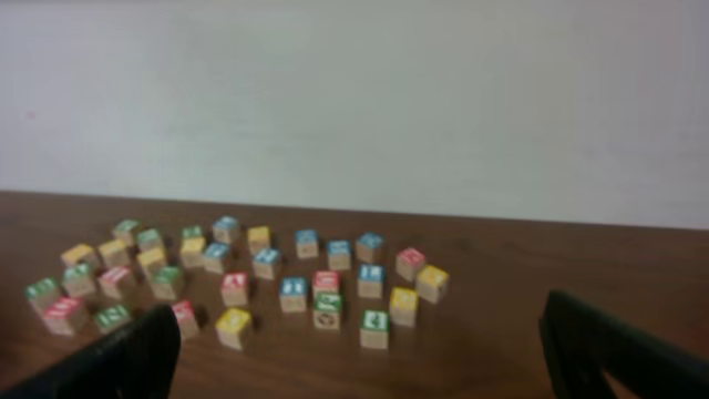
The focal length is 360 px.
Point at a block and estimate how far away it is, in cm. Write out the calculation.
Position in the image: (235, 327)
Edges: (227, 346), (239, 309)
Size in pixels = sqrt((239 - 227)**2 + (346 - 309)**2) = 39 px
True size ~ 4.3 cm
Depth = focal length * true size / size in pixels = 360 * 4.3 / 39 = 39.7 cm
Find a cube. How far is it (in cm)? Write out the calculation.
Position in the image: (294, 284)
Edges: (293, 277), (293, 311)
Size in pixels = 311 - 277 = 34 px
True size ~ 4.3 cm
Depth = focal length * true size / size in pixels = 360 * 4.3 / 34 = 45.5 cm
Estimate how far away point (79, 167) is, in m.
0.707
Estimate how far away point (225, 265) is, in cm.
52.6
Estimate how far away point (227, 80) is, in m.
0.578
